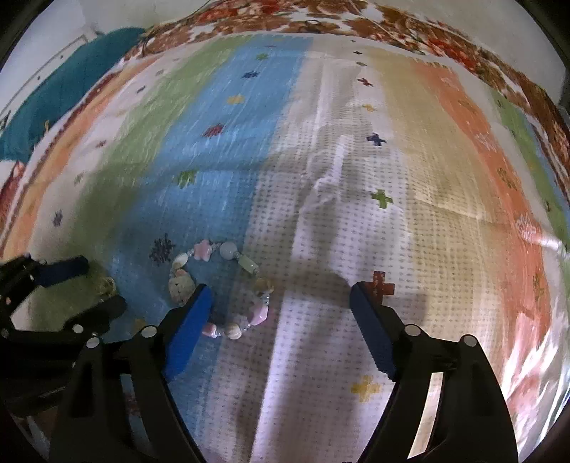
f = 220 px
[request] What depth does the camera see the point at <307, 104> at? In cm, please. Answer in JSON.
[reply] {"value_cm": 18.1}
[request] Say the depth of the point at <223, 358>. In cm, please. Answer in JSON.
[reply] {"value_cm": 10.1}
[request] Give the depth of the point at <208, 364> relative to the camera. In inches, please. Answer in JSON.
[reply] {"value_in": 3.9}
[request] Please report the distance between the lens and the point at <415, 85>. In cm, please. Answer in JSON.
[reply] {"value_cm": 20.9}
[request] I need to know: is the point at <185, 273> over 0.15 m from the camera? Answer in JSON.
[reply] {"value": false}
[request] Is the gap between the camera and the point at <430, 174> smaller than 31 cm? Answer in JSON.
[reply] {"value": true}
